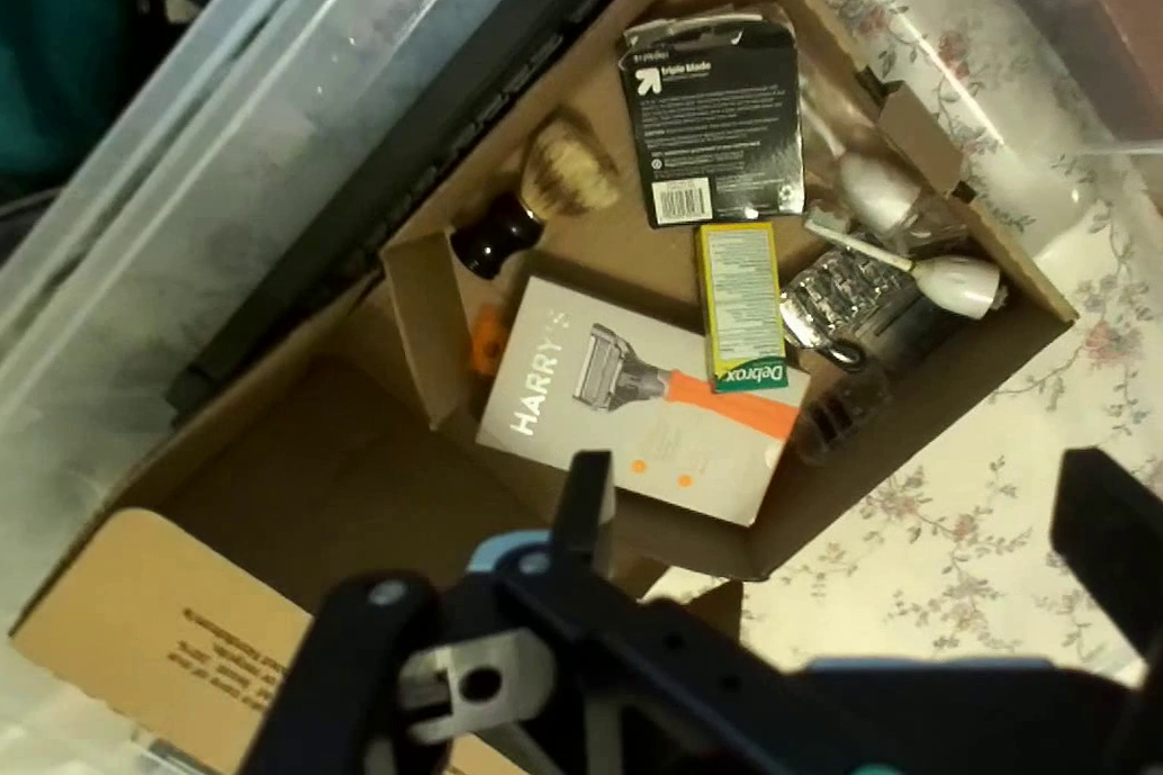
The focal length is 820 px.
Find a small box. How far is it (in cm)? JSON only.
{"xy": [746, 302], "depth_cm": 50.1}
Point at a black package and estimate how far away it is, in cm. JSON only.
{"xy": [714, 123], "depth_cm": 47.6}
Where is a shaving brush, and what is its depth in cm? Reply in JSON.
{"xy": [556, 179], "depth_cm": 47.6}
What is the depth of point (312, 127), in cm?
30.3
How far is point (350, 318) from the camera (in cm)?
51.7
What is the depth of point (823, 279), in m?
0.525
